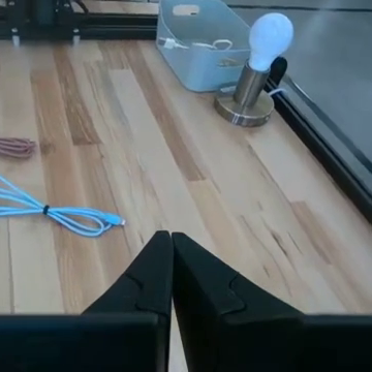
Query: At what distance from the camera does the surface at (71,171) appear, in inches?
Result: About 16.1 in.
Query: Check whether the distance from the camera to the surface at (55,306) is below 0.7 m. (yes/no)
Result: Yes
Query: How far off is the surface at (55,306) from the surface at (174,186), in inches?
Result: 8.1 in
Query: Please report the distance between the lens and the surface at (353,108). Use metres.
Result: Estimated at 2.580 m.
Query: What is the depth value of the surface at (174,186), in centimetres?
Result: It's about 43.6 cm away.
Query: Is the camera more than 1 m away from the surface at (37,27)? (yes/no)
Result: No
